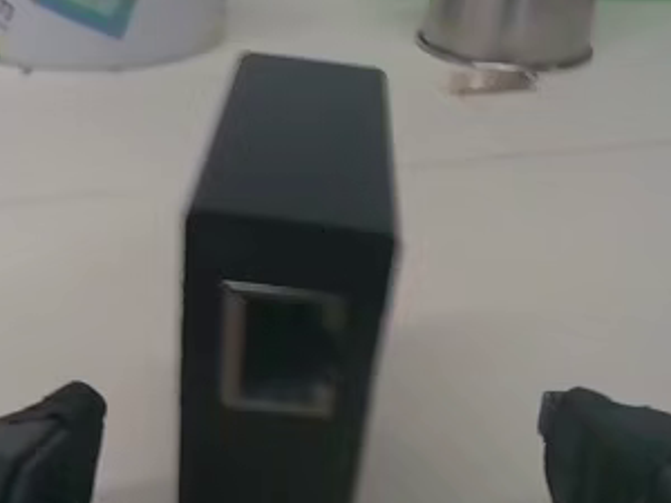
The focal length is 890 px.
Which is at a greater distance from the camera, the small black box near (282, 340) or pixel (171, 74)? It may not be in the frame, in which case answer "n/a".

Pixel (171, 74)

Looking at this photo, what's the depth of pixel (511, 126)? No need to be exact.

0.28 meters

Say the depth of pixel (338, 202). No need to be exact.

0.09 meters

